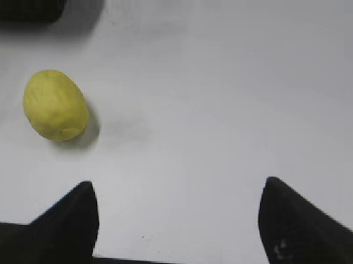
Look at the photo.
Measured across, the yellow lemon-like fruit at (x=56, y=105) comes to 6.1 cm.
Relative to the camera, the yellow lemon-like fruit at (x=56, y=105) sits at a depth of 31.4 cm.
